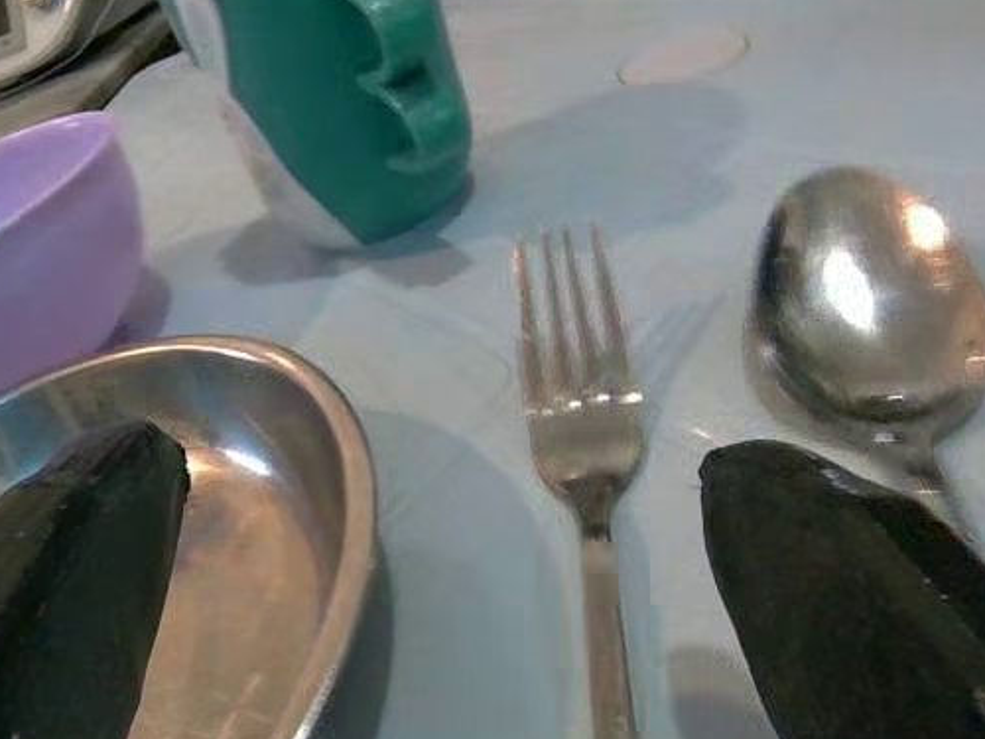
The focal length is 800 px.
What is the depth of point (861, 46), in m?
0.262
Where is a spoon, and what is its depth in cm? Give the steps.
Position in the image: (865, 300)
Opposite edges: (830, 424), (966, 253)
Size in pixels = √((966 − 830)² + (424 − 253)²) = 218 px
Real size ≈ 4.2 cm
Distance from the camera = focal length × real size ÷ size in pixels = 800 × 4.2 ÷ 218 = 15.4 cm
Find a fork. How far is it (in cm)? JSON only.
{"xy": [584, 438], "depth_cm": 16.3}
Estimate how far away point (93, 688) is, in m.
0.073
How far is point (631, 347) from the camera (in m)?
0.188
